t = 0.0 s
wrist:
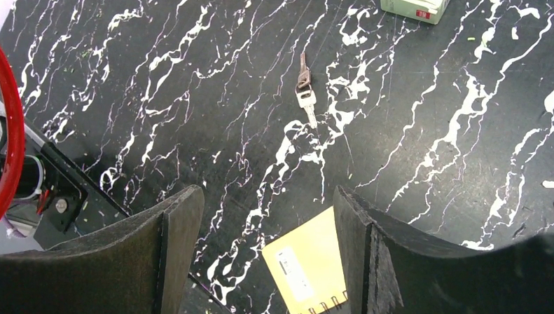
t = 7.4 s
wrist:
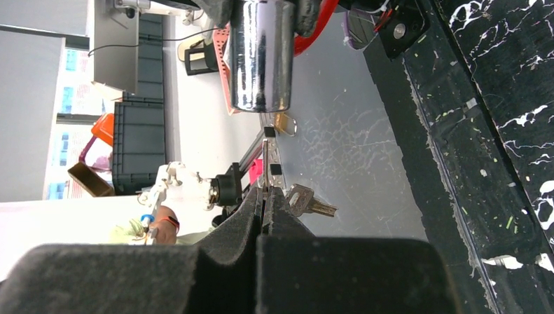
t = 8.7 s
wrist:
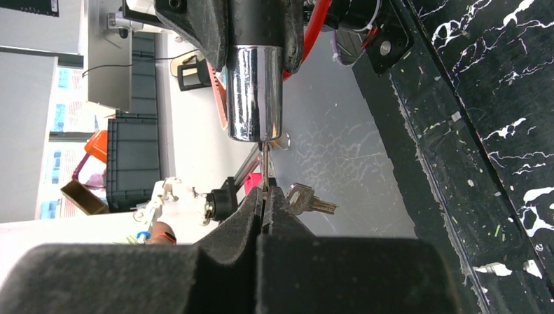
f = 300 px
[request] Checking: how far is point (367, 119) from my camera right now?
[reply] 18.5 inches
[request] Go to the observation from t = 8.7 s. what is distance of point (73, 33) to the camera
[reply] 109.8 inches
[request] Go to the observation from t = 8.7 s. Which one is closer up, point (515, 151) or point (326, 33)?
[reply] point (515, 151)
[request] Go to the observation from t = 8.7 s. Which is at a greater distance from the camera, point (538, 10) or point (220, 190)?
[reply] point (220, 190)
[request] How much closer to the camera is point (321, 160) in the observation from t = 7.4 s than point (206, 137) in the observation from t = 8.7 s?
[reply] 72.8 inches
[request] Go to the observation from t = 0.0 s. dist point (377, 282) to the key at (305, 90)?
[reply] 10.3 inches
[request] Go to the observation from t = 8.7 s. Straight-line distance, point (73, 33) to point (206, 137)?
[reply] 65.4 inches
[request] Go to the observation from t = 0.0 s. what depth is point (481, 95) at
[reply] 10.4 inches
